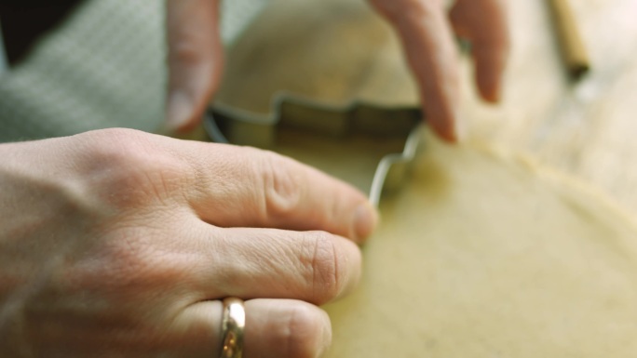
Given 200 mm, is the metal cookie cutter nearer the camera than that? No.
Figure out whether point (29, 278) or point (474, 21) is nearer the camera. Pretty sure it's point (29, 278).
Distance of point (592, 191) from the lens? 400 mm or so.
